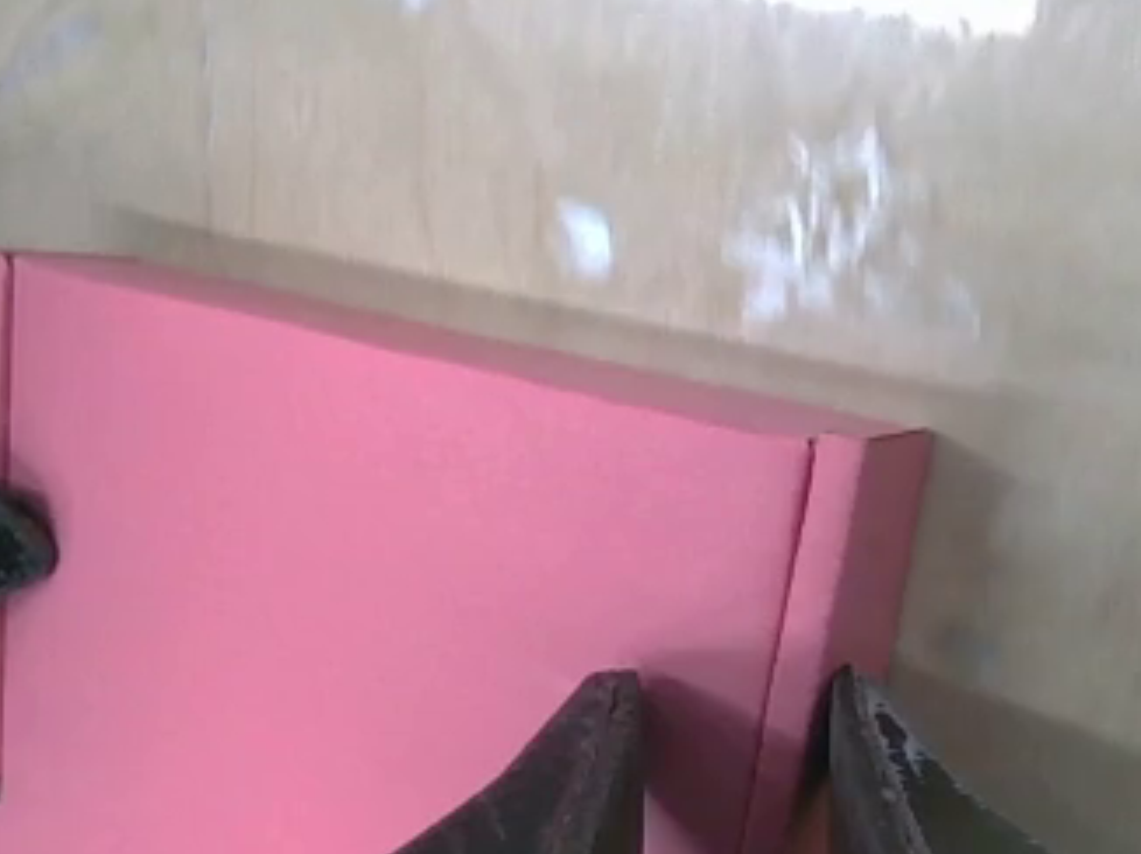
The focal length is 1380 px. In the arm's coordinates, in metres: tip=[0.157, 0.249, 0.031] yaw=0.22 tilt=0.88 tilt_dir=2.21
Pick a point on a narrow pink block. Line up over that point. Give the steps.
Narrow pink block: at (358, 537)
Where the gripper would land: (735, 704)
Offset right in the image ≈ -0.047 m
Offset up in the image ≈ 0.017 m
Image right, in the arm's axes = (cos(yaw), sin(yaw)) = (cos(0.22), sin(0.22)) = (0.976, 0.218)
Image up, in the arm's axes = (-sin(yaw), cos(yaw)) = (-0.218, 0.976)
Move = offset right × image right + offset up × image up = -0.047 × (0.976, 0.218) + 0.017 × (-0.218, 0.976) = (-0.050, 0.006) m
Target = tip + move = (0.157, 0.249) + (-0.050, 0.006) = (0.107, 0.255) m
Distance to move = √((-0.050)² + 0.006²) = 0.050 m
Lined up before moving (within 0.02 m)? 0.050 ≥ 0.02, so no
